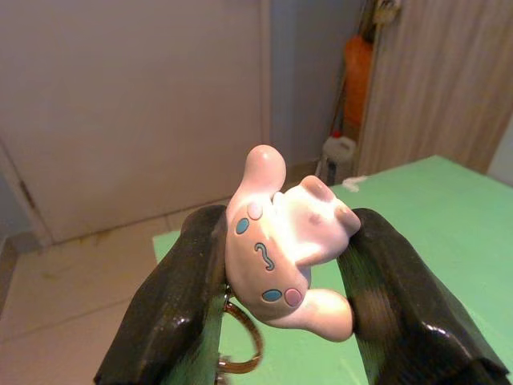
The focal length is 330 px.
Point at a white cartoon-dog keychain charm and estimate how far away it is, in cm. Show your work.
Position in the image: (284, 253)
Edge pixels: (226, 237), (346, 246)
Apparent size = √((346 - 226)² + (246 - 237)²) = 120 px
Actual size ≈ 2.9 cm
Distance from the camera = focal length × actual size / apparent size = 330 × 2.9 / 120 = 8.0 cm
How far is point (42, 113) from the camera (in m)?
0.892
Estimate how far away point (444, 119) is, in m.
0.783
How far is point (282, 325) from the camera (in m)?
0.077
